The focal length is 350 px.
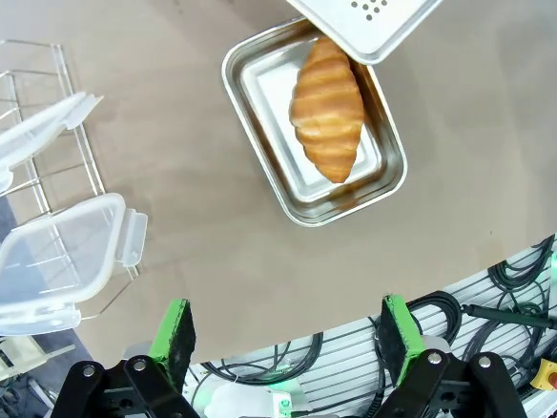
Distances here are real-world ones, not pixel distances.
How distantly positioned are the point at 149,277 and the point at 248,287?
0.125 meters

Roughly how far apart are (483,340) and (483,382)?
681 mm

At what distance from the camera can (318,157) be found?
0.338 metres

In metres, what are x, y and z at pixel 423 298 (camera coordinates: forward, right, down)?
(0.570, 0.261, 0.160)

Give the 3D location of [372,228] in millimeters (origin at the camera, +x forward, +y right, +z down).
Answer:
(390, 109, 23)

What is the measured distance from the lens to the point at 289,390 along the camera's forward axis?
614mm

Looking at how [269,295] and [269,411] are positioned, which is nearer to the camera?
[269,295]

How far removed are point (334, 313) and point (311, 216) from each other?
14.5cm

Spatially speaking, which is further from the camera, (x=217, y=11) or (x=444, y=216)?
(x=444, y=216)

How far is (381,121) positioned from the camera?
0.316 m

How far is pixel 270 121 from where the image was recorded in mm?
352

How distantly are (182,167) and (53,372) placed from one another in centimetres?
196.9

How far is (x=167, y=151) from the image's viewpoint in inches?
14.26

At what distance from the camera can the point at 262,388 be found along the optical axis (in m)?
0.603

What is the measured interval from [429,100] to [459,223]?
155 mm

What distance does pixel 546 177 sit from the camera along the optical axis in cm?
37.5

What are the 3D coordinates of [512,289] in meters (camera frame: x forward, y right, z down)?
(0.578, 0.477, 0.164)

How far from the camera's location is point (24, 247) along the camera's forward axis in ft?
1.097

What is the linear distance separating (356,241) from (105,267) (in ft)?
0.885

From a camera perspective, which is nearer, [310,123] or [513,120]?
[310,123]

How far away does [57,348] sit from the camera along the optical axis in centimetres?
149.7
